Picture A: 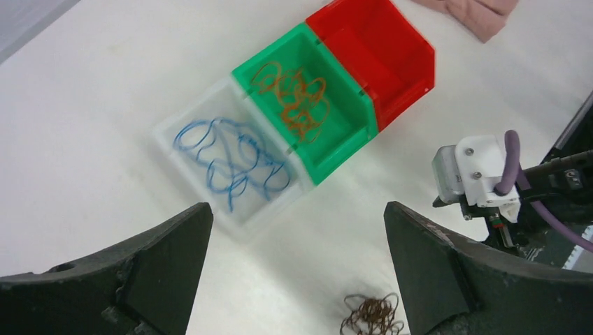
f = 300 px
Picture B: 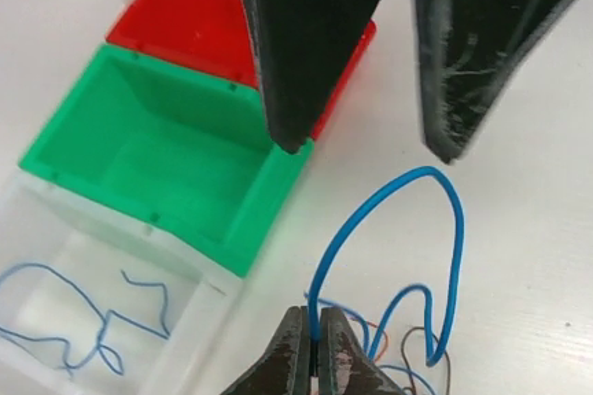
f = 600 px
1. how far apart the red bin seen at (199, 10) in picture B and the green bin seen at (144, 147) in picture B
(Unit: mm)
Close to 138mm.
